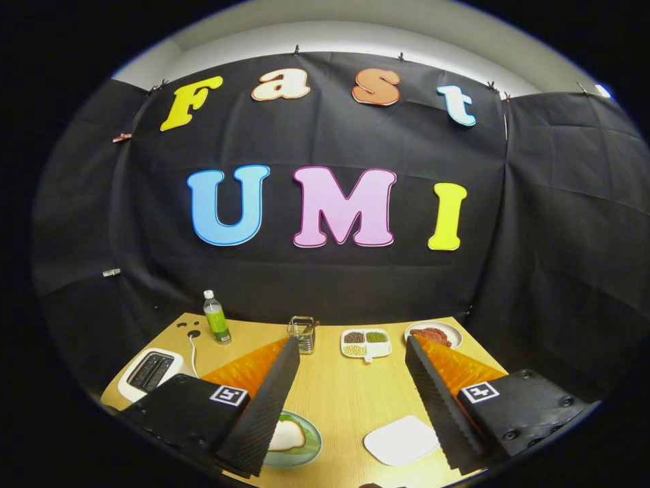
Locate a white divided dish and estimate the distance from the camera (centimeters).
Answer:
(366, 342), 62.7 centimeters

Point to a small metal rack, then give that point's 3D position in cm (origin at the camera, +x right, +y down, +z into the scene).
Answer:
[302,334], at (-7.1, 30.0, 59.7)

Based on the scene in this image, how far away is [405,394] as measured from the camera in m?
0.390

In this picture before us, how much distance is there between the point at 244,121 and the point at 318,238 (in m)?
0.602

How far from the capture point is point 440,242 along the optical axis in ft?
2.603

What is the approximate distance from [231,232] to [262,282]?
24.4cm

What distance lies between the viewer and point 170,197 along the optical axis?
0.735m

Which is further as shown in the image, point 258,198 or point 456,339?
point 258,198

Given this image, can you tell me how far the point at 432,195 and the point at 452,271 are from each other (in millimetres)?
380

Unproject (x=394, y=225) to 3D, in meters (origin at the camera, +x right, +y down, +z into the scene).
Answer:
(0.249, -0.079, 0.773)

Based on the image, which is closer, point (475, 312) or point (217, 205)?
point (217, 205)

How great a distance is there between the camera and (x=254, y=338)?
68.2 cm

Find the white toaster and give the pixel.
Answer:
[148,373]

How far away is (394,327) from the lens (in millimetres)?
732

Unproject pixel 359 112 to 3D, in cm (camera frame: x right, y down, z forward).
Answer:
(11.0, -56.7, 69.0)

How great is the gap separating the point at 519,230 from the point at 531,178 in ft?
0.958

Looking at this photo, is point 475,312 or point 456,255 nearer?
point 456,255

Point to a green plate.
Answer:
[311, 451]

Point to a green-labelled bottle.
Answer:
(217, 318)

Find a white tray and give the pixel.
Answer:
[400, 441]

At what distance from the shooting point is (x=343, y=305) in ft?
2.706

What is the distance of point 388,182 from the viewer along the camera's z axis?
2.431 feet

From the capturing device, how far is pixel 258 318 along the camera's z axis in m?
0.838
